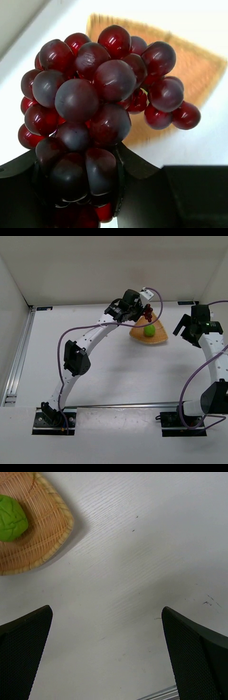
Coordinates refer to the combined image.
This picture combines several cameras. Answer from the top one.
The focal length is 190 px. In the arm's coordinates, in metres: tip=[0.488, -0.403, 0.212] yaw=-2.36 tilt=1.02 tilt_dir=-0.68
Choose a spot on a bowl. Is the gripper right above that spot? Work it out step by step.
Bowl: pixel (202, 66)
Where the gripper would land: (84, 136)
Error right in the picture ≈ 0.151 m
Error up in the picture ≈ 0.111 m
Picture right, in the arm's axes = (cos(yaw), sin(yaw)) = (cos(-2.36), sin(-2.36)) = (-0.710, -0.704)
Picture up, in the arm's axes = (-sin(yaw), cos(yaw)) = (0.704, -0.710)
Move = error right × picture right + error up × picture up = 0.151 × (-0.710, -0.704) + 0.111 × (0.704, -0.710) = (-0.029, -0.185) m
Target = tip + move = (0.488, -0.403) + (-0.029, -0.185) = (0.459, -0.588) m
Length of the move = √((-0.029)² + (-0.185)²) = 0.187 m
Lined up (within 0.02 m)? 0.187 ≥ 0.02, so no
